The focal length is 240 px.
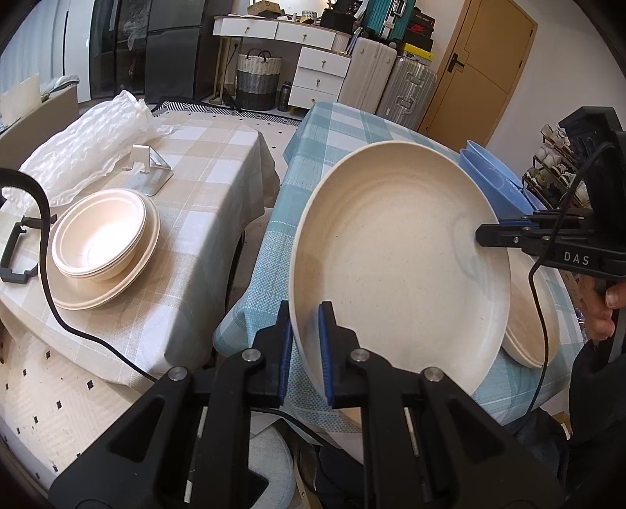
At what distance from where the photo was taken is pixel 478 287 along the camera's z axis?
0.17 meters

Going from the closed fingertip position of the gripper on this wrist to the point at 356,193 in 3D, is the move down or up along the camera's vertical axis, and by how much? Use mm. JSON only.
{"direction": "up", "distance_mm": 69}

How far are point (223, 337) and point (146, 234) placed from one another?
0.482 feet

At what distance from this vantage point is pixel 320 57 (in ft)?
4.71

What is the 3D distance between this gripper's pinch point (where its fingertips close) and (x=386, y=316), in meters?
0.06

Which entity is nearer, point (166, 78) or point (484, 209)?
point (484, 209)

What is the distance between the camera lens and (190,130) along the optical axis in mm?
501

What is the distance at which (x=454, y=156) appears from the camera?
24.37 inches

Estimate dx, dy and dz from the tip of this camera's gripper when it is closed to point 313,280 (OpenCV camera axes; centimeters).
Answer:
(0.6, -1.3, 0.6)

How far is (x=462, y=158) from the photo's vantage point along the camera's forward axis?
288 millimetres

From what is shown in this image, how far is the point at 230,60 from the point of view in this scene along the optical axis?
1695mm

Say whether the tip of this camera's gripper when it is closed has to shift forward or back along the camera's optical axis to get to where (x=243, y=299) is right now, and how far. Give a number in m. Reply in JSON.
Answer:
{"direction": "forward", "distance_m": 0.037}

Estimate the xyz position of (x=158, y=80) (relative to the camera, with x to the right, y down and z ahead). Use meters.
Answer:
(-1.327, -1.483, 1.463)

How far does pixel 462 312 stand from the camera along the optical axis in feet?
0.52

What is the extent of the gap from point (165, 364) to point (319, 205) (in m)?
0.21

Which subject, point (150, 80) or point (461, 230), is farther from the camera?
point (150, 80)

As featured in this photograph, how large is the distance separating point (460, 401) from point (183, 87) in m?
2.32

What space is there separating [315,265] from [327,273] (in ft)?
0.03

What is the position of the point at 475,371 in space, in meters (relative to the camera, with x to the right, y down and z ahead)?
(0.130, 0.098, 0.126)

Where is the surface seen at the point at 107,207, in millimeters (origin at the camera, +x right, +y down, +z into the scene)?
(-267, -49, 236)

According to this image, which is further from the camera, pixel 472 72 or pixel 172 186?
pixel 472 72

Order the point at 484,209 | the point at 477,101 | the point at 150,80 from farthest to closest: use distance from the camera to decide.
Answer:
the point at 477,101 > the point at 150,80 > the point at 484,209

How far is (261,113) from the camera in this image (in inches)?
69.16

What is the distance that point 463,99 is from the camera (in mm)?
1873

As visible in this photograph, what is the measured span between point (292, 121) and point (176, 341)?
1.90m

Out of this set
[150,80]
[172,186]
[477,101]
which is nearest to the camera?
[172,186]

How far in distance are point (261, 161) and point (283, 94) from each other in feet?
5.35
